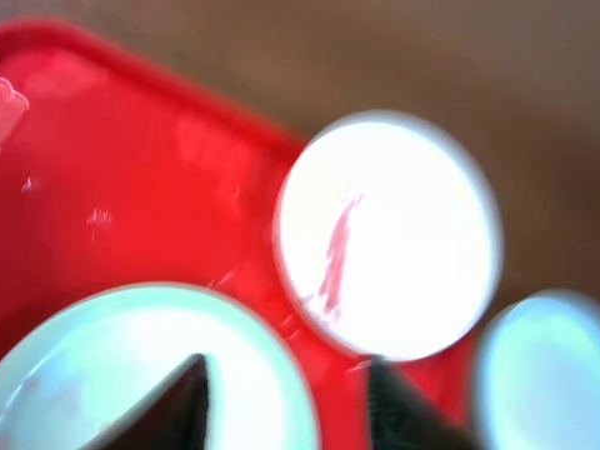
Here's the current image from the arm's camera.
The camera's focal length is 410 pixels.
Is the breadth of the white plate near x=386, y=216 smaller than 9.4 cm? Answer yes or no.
No
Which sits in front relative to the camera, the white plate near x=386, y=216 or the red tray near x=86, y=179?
The red tray is in front.
